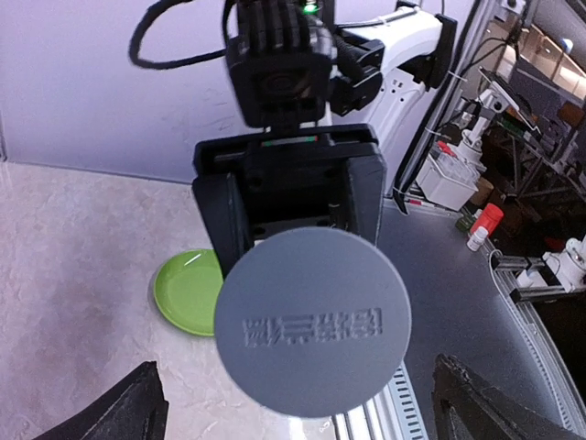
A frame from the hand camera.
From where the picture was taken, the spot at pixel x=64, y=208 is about 47.8 centimeters away.
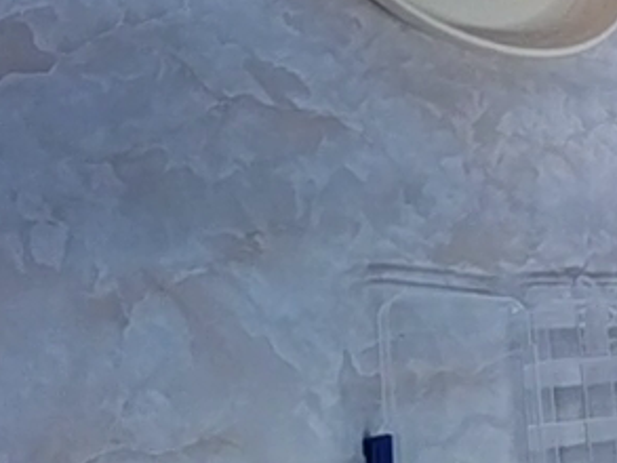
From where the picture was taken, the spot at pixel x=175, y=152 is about 28.0 centimeters away.
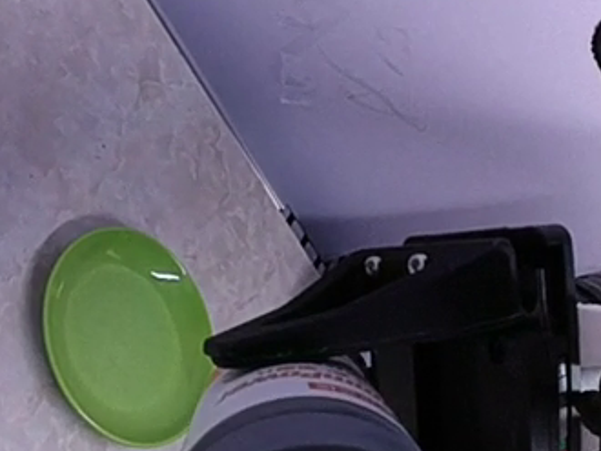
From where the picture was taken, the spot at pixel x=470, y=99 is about 62.5 centimeters away.
